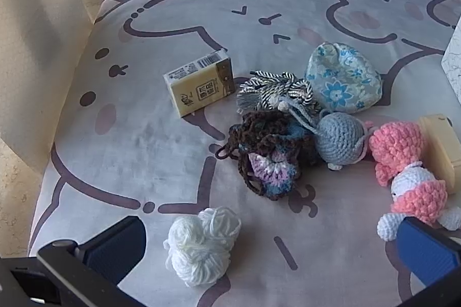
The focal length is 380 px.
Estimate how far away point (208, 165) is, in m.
0.391
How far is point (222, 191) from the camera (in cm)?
37.4
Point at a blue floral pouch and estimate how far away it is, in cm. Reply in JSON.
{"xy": [341, 75], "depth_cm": 43.5}
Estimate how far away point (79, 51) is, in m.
0.535
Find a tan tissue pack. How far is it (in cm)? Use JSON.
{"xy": [199, 82], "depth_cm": 41.1}
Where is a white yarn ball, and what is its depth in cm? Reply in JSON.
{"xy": [199, 241], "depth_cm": 30.0}
